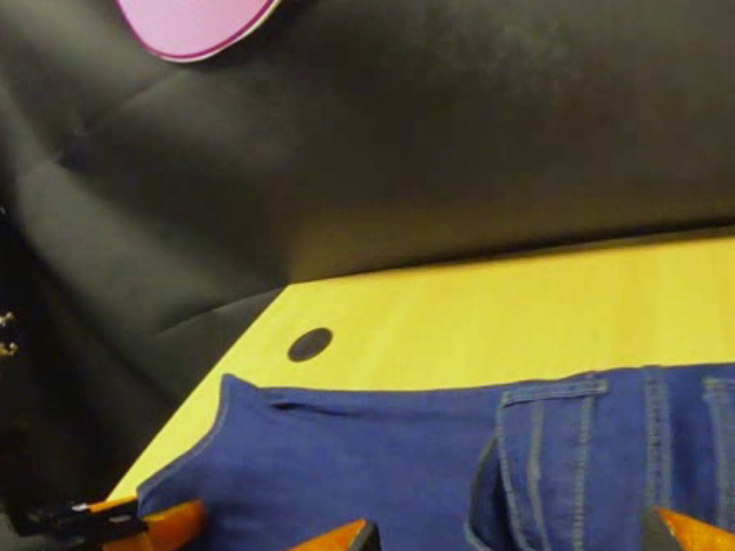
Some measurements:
How far back from the lens is point (676, 246)? Tell me briefly.
=> Close to 43.7 cm.
How long would a straight line from point (668, 84) to point (243, 200) be? Tell me briefly.
=> About 49.6 cm, straight-line.
Estimate depth: point (668, 84). Tell me briefly.
=> Estimated at 35.6 cm.
If you measured from the camera, would point (506, 399) or point (243, 200) be closer? Answer in a sentence.
=> Point (506, 399) is closest.
Which is closer: point (730, 31), point (666, 259)? Answer in a sentence.
=> Point (730, 31) is nearer.
If I'm looking through this camera, how far away is point (374, 154)? Tell me briefly.
=> Around 53.0 cm.
Any idea how far point (666, 259) is from point (374, 154)? Tell me briefly.
=> 31.3 cm or so.
